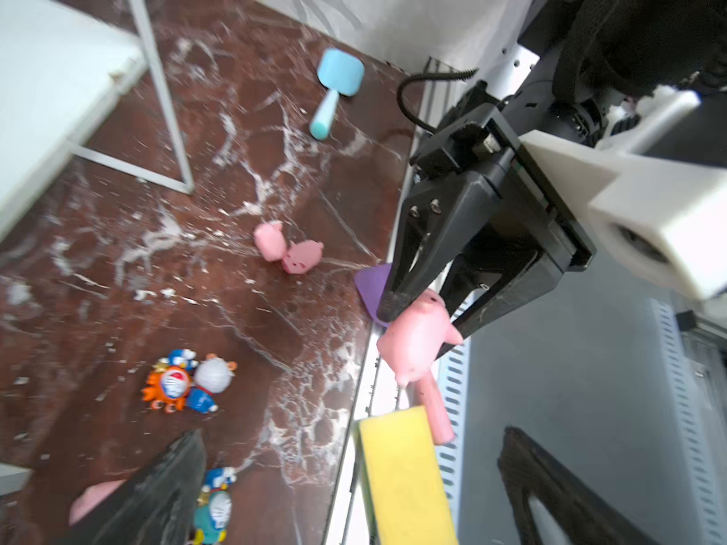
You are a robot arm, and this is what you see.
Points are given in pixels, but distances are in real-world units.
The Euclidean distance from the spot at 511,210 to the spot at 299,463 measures 279 mm.
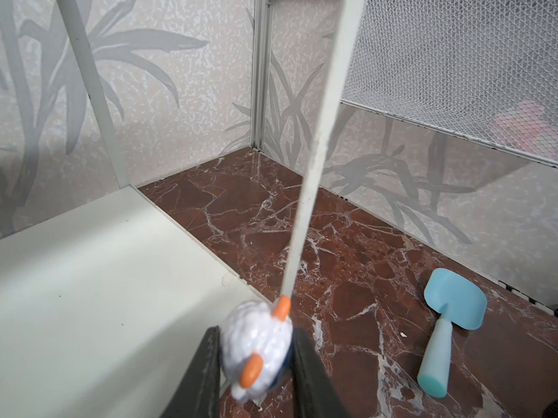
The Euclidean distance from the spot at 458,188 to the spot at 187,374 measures 546 mm.
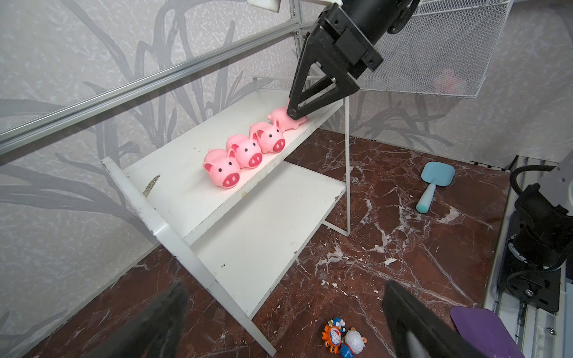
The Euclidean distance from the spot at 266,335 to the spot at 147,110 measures 589 mm.
